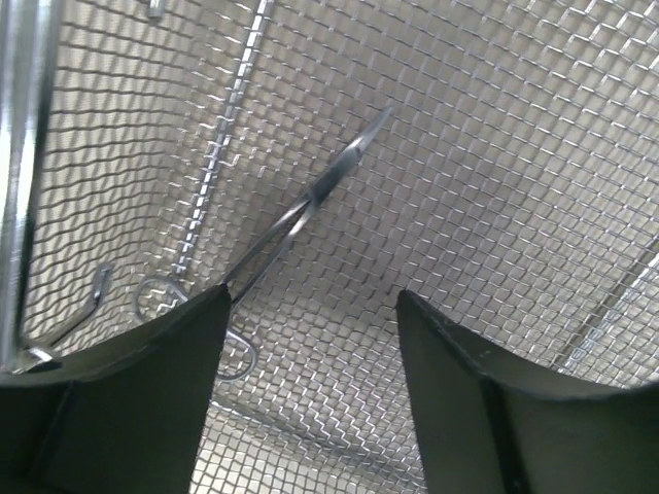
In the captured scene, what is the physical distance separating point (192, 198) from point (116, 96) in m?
0.05

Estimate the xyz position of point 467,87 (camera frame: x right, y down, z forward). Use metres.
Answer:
(0.045, -0.052, 0.129)

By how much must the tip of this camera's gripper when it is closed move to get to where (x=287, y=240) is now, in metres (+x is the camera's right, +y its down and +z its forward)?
(-0.009, -0.021, 0.005)

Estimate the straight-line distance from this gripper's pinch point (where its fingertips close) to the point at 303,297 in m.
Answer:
0.01

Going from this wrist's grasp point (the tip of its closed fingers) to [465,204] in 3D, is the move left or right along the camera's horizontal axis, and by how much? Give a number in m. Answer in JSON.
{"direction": "right", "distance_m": 0.055}

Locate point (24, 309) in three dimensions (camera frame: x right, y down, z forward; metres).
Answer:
(-0.080, 0.016, 0.105)

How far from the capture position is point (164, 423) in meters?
0.09

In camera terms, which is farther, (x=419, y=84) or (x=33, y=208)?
(x=419, y=84)

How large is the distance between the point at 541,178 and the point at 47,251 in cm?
15.5

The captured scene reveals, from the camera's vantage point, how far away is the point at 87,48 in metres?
0.10

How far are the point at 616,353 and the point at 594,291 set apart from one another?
30 mm

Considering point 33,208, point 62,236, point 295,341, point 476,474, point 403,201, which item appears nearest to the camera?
point 476,474

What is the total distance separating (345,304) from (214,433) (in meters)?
0.10

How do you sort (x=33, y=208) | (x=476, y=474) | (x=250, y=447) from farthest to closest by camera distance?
(x=250, y=447)
(x=33, y=208)
(x=476, y=474)

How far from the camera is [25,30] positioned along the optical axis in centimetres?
7.7

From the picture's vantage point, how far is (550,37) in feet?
0.40

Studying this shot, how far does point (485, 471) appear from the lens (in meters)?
0.07

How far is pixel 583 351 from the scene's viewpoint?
0.519 feet

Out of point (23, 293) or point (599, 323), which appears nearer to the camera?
point (23, 293)

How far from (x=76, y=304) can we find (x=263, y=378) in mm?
82

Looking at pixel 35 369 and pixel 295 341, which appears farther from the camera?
pixel 295 341

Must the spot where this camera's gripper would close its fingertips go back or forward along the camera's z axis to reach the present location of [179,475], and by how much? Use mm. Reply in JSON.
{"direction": "back", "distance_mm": 46}

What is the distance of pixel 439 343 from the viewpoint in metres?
0.10

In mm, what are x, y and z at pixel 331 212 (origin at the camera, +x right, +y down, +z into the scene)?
(1, -14, 149)

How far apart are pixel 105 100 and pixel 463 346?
11.4cm

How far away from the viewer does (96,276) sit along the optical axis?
0.14 metres

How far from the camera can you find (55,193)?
0.11m
